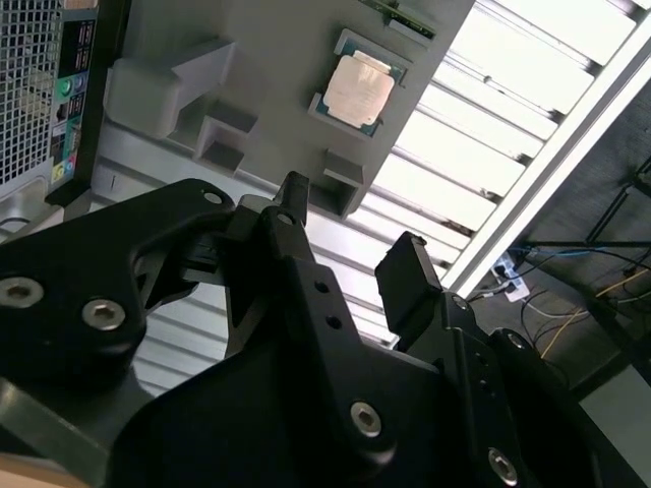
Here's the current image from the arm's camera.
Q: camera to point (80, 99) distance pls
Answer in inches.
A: Maybe 11.8 in.
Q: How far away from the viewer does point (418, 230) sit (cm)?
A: It's roughly 37.6 cm from the lens.
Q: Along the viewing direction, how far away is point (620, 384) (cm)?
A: It's about 155.4 cm away.
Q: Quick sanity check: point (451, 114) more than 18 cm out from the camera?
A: yes
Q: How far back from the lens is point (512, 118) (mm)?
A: Somewhere near 319 mm.
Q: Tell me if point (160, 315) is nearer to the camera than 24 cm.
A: no
